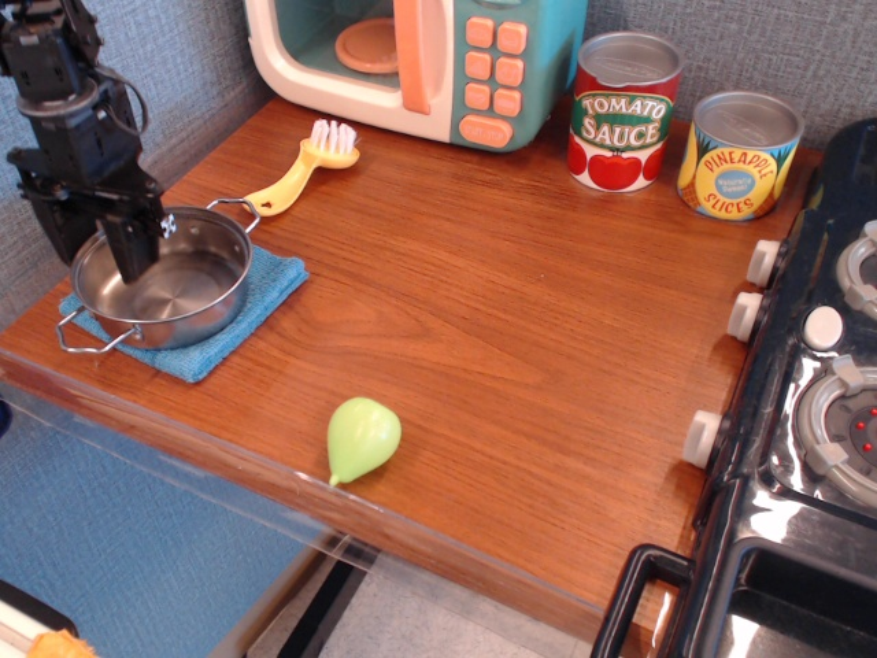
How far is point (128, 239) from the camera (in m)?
0.456
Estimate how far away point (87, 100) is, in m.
0.421
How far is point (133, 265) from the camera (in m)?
0.471
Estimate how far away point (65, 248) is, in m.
0.489
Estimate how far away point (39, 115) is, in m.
0.413
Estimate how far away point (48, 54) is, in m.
0.402
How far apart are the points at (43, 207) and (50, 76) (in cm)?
8.7
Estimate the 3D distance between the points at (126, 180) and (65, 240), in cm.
7.0
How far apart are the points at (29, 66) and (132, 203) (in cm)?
8.2
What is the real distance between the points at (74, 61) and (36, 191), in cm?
8.8
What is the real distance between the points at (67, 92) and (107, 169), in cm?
5.0
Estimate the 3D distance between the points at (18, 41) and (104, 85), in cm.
4.8
